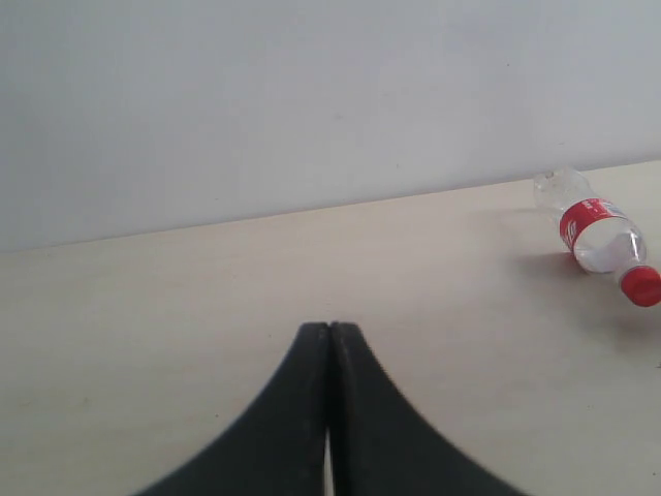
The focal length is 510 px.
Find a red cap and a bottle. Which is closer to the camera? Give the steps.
Red cap: pixel (641, 283), depth ~ 39.9 cm
Bottle: pixel (606, 243), depth ~ 47.6 cm
Comparison: 39.9 < 47.6
Closer: red cap
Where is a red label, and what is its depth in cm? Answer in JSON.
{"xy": [591, 211], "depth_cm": 50.3}
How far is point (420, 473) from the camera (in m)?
0.063
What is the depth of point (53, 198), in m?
0.645
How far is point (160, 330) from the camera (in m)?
0.483
